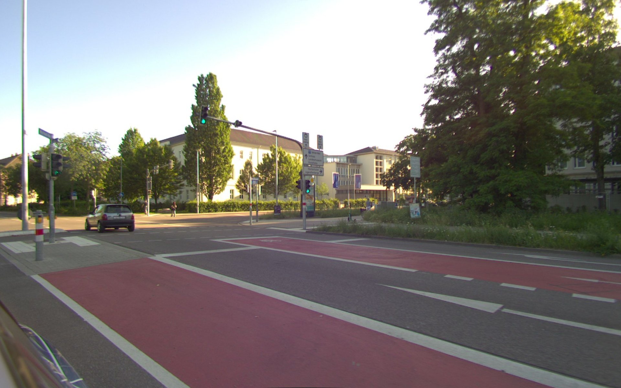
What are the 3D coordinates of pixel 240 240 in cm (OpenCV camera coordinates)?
(-261, 186, 1294)

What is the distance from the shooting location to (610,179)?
31.2m

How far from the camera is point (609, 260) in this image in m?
8.84

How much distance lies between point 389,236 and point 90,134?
42.1 meters

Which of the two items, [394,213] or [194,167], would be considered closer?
[394,213]

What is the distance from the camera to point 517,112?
65.8 ft

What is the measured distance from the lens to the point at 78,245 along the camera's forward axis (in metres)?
10.8

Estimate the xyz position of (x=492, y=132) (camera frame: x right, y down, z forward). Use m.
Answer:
(10.15, -3.19, 17.52)

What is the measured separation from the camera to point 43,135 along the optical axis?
11.1 m

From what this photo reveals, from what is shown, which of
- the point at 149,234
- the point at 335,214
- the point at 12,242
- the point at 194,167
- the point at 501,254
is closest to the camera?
the point at 501,254

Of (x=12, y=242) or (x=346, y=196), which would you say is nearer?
(x=12, y=242)

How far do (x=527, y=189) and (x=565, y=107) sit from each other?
5351 millimetres

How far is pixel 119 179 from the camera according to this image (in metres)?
51.3

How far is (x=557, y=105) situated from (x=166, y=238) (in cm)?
1954

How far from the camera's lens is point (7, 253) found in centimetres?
961

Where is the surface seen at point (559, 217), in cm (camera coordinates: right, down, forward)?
(1176, 111, 1498)

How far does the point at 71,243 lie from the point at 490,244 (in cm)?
1505

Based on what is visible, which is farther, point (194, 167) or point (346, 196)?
point (346, 196)

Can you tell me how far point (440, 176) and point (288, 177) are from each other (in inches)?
1687

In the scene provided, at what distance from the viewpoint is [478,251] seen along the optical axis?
34.1ft

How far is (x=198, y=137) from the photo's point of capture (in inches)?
1916

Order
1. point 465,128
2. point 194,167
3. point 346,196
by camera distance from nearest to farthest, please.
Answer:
point 465,128 < point 194,167 < point 346,196

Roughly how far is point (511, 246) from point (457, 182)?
9.56 metres
